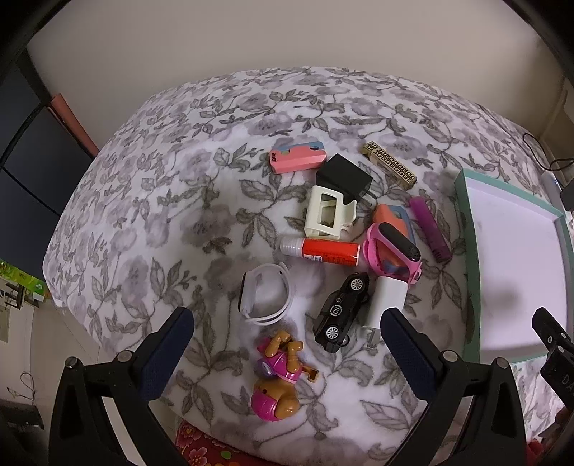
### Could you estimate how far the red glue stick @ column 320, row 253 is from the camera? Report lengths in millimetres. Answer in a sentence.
The range from the camera to the red glue stick @ column 320, row 253 is 202 millimetres.

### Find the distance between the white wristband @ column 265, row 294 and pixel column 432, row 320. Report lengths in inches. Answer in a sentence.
The white wristband @ column 265, row 294 and pixel column 432, row 320 are 6.8 inches apart.

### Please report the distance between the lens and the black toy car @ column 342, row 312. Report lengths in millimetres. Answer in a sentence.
The z-distance from the camera to the black toy car @ column 342, row 312 is 169 millimetres.

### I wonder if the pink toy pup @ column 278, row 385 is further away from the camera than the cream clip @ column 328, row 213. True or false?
false

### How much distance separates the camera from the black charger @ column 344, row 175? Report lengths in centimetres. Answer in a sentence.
The camera sees the black charger @ column 344, row 175 at a depth of 22.5 centimetres.

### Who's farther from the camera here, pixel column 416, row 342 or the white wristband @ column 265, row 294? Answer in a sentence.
Comparing pixel column 416, row 342 with the white wristband @ column 265, row 294, the object at greater depth is the white wristband @ column 265, row 294.

